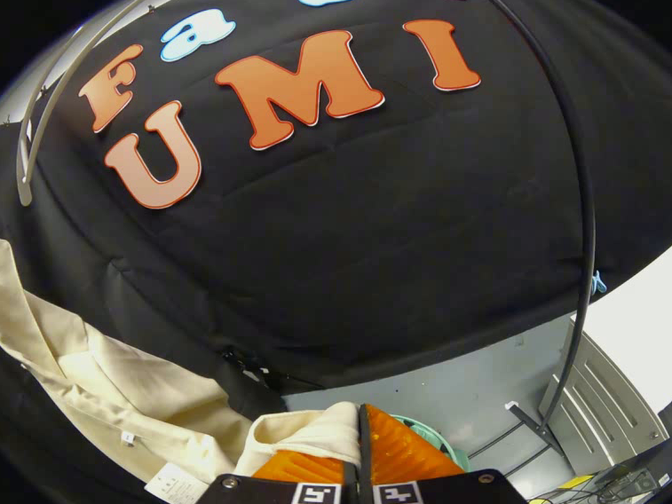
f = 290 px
The estimated depth of the point at [241, 266] from the camera is 833 mm.
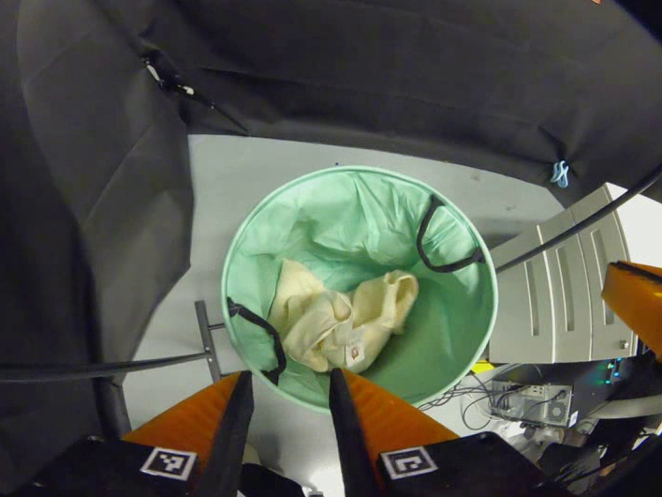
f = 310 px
The estimated depth of the point at [231, 369] from the camera is 667 mm.
